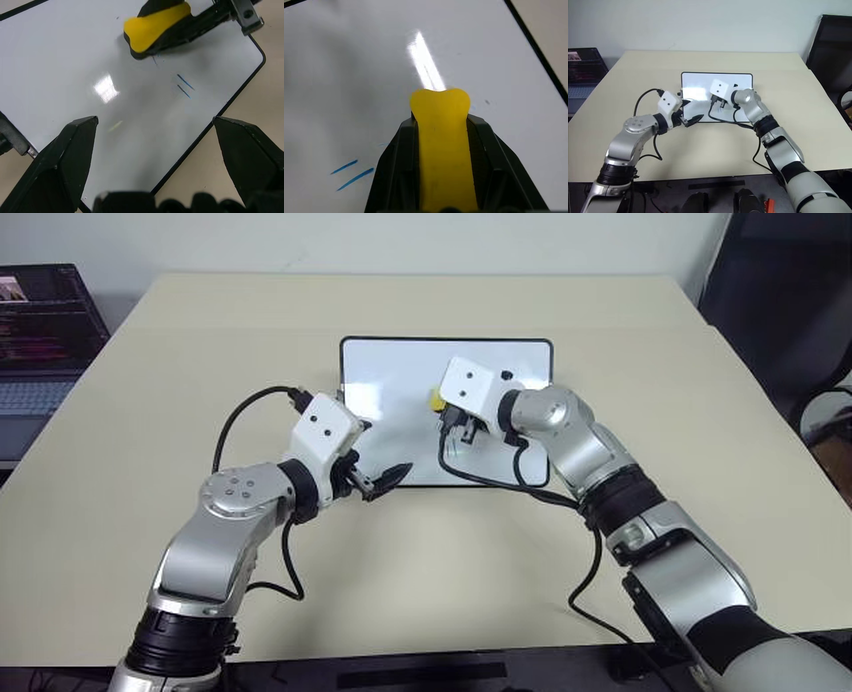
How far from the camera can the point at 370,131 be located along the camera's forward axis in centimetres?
12.2

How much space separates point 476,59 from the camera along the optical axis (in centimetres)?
13.4

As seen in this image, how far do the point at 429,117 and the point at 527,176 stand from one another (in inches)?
1.89

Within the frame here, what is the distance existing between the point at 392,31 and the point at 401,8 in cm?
2.1

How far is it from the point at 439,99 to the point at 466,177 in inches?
1.59

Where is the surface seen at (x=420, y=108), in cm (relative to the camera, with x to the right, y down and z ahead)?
(-0.2, 0.1, 9.2)

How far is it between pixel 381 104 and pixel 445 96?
0.171 ft

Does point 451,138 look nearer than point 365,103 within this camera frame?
Yes

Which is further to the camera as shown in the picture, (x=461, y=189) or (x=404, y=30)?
(x=404, y=30)

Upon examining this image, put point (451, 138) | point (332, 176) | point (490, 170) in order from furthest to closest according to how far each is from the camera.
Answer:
1. point (332, 176)
2. point (451, 138)
3. point (490, 170)

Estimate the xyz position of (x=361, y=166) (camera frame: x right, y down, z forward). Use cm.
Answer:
(-4.2, 4.1, 11.8)

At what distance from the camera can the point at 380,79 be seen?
0.424ft

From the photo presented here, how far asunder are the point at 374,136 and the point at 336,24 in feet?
0.307

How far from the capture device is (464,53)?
0.441 ft

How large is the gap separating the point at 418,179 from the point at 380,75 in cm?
8.6

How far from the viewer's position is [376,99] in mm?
126

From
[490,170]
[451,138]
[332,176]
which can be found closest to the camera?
[490,170]

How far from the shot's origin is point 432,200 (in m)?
0.073

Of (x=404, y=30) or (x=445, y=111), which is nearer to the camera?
(x=445, y=111)

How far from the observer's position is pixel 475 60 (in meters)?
0.134

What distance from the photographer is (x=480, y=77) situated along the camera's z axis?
5.15 inches

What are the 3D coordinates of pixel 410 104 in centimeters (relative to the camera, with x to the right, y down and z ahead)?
(-0.7, -0.1, 9.4)

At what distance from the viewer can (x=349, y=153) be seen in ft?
0.393
